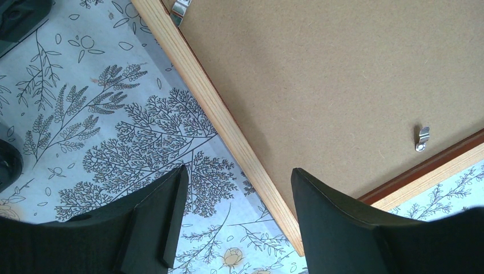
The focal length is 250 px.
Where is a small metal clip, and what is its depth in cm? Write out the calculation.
Position in the image: (424, 134)
Edge pixels: (419, 151), (426, 126)
Span in pixels = sqrt((426 - 419)**2 + (151 - 126)**2) = 26 px
True span ~ 2.0 cm
Distance from the camera = focal length * true span / span in pixels = 250 * 2.0 / 26 = 19.2 cm
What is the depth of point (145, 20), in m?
0.153
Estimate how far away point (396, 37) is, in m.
0.168
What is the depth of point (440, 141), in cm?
19.5
